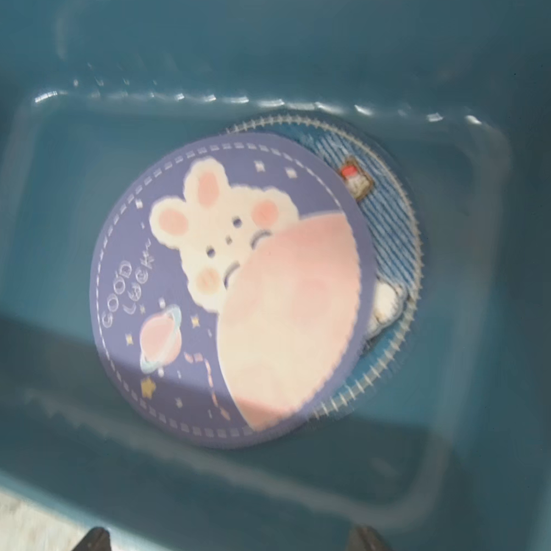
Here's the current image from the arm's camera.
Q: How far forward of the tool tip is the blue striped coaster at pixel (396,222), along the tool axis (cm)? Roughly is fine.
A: 15 centimetres
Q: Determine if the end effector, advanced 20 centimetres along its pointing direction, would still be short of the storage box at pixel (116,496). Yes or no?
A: no
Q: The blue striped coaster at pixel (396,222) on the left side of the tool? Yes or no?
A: no
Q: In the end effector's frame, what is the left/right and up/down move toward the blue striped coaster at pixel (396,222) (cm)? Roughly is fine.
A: right 9 centimetres, then up 4 centimetres
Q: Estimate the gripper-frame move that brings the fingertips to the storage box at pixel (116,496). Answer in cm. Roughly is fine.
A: left 6 centimetres, then down 7 centimetres, then forward 7 centimetres
